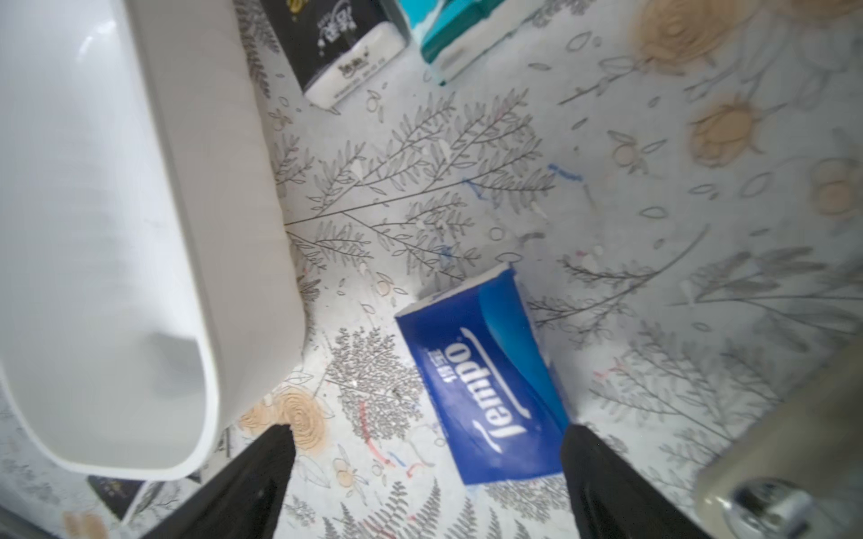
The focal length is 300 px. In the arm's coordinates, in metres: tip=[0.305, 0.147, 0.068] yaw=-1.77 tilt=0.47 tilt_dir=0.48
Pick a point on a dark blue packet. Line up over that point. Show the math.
Dark blue packet: pixel (486, 377)
Spot straight below the gripper: (449, 400)
Error right in the picture ≈ 0.015 m
Error up in the picture ≈ 0.011 m
Picture right, in the arm's axes = (cos(yaw), sin(yaw)) = (cos(-1.77), sin(-1.77)) = (-0.198, -0.980)
Picture up, in the arm's axes = (-sin(yaw), cos(yaw)) = (0.980, -0.198)
Move = error right × picture right + error up × picture up = 0.015 × (-0.198, -0.980) + 0.011 × (0.980, -0.198) = (0.008, -0.017) m
Target = tip + move = (0.305, 0.147) + (0.008, -0.017) = (0.313, 0.130) m
Distance to move = √(0.008² + (-0.017)²) = 0.019 m
Lined up to begin with (within 0.02 m)? 0.019 < 0.02, so yes
